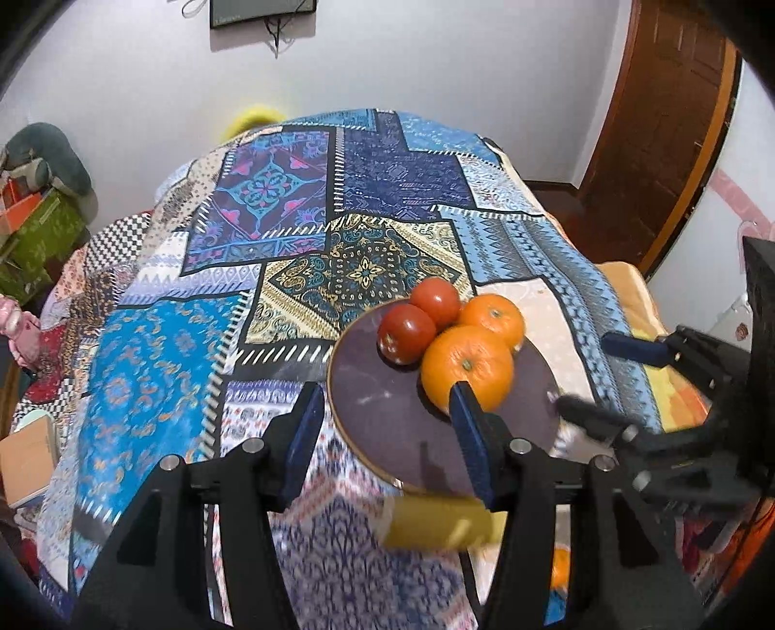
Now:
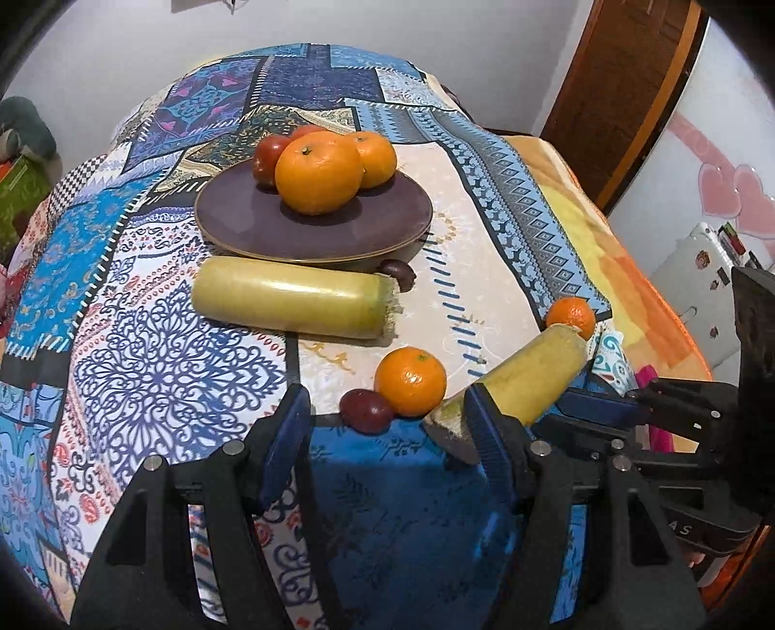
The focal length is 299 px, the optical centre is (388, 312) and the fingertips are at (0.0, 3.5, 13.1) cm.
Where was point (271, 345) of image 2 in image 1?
[449, 559]
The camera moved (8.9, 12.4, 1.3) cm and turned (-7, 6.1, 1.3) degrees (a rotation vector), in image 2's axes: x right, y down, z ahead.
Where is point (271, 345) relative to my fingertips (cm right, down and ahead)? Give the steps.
Match in image 1: (449, 559)
Lens distortion: too large to triangulate
Depth by eye ≈ 14.9 cm
Right of the camera ≈ -6.2 cm
Down from the camera ≈ 1.7 cm
Offset = (right, down, depth) - fingertips = (-6.2, 1.7, 14.9) - (0.0, 3.5, 13.1) = (-6.2, -1.8, 1.8) cm
Between the fingers? no
